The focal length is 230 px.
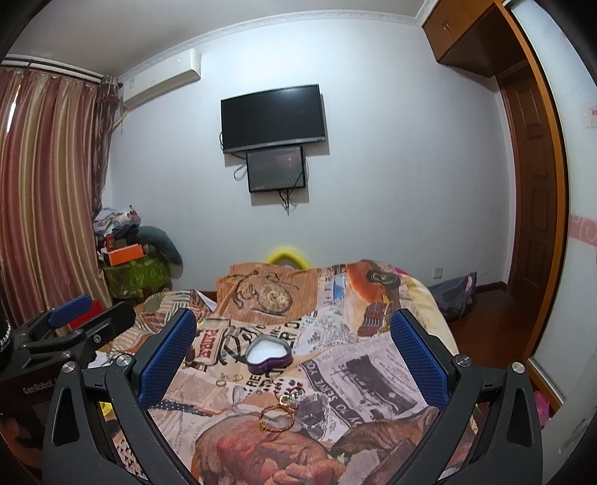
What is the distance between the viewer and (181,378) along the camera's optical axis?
0.396 metres

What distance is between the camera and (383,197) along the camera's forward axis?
4.984 ft

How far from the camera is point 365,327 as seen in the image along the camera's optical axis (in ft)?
1.909

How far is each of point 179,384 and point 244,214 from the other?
1403 mm

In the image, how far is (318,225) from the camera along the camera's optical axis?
162.7 centimetres

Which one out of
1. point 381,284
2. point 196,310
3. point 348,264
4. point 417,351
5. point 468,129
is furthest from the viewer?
point 468,129

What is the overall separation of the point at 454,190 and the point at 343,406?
1.779 metres

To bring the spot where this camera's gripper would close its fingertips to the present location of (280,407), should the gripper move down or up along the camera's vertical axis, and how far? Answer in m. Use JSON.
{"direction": "down", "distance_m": 0.216}

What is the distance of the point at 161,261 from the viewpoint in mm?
1717

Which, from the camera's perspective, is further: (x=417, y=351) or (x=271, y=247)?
(x=271, y=247)

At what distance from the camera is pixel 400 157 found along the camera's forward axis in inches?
56.46

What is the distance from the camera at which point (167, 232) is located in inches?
70.43

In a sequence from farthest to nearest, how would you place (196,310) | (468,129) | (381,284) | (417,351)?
(468,129) > (196,310) > (381,284) > (417,351)

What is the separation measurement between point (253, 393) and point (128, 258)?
152.4cm

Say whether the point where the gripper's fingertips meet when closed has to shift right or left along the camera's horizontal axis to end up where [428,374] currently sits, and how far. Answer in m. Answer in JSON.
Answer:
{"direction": "right", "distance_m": 0.056}

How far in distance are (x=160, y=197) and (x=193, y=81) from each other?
105.1cm

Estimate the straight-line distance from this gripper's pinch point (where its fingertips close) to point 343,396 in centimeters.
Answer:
29.0

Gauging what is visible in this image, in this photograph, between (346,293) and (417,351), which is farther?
(346,293)

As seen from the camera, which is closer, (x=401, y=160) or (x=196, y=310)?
(x=196, y=310)

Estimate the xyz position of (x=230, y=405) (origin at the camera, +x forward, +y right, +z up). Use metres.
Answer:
(0.338, -0.109, -0.289)

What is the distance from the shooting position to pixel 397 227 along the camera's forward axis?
1.554 m

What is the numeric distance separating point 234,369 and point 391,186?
4.963 ft

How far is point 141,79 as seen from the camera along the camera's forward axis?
4.454 feet

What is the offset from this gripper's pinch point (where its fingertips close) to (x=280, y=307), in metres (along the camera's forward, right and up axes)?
(0.673, -0.037, -0.180)

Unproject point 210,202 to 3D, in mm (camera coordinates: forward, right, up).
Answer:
(1685, -619, 339)

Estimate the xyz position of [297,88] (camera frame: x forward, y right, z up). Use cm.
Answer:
(134.1, 4.4, 111.0)

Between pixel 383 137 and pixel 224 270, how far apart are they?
157.6cm
